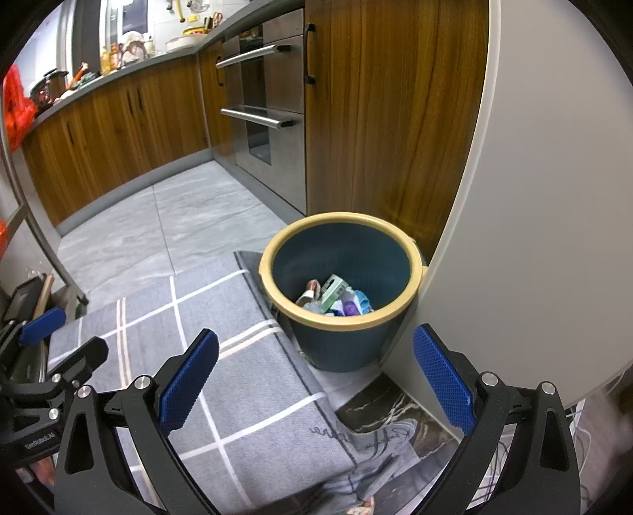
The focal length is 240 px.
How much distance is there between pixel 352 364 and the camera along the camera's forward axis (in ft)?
1.488

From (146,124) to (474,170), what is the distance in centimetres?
153.6

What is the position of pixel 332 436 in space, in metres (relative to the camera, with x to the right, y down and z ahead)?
(0.018, 0.200, 0.227)

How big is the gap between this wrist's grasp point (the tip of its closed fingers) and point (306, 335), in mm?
256

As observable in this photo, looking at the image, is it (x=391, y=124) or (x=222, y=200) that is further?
(x=222, y=200)

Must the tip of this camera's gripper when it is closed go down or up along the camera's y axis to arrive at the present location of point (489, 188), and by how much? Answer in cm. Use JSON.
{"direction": "up", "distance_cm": 10.5}

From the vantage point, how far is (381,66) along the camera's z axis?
292 mm

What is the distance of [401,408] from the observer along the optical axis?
1.436 ft

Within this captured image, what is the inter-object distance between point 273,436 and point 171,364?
0.226 meters

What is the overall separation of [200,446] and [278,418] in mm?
110

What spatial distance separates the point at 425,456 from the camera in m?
0.351

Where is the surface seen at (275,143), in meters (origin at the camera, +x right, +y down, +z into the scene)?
(-0.128, -0.364, 0.681)

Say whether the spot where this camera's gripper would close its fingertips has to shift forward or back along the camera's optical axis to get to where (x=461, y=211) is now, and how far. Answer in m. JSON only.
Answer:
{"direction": "forward", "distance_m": 0.089}

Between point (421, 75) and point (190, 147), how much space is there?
1.446 meters

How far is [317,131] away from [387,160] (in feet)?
0.670

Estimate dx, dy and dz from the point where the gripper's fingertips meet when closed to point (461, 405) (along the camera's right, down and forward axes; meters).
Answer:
(0.047, 0.011, -0.069)

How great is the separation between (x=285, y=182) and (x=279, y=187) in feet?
0.176

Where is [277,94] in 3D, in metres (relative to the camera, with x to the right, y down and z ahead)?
(-0.108, -0.458, 0.545)

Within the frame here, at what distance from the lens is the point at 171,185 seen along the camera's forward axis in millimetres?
1191

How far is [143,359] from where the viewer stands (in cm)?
28.5

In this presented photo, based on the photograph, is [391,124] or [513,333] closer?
[513,333]

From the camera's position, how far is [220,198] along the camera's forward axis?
1.048m

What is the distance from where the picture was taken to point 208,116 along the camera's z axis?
1.144m

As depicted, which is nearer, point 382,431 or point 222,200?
point 382,431

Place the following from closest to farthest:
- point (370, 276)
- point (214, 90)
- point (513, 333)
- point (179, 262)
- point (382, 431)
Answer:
point (513, 333) → point (382, 431) → point (370, 276) → point (179, 262) → point (214, 90)

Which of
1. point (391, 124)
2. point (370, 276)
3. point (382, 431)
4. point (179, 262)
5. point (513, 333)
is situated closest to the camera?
point (513, 333)

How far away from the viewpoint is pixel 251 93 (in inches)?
25.66
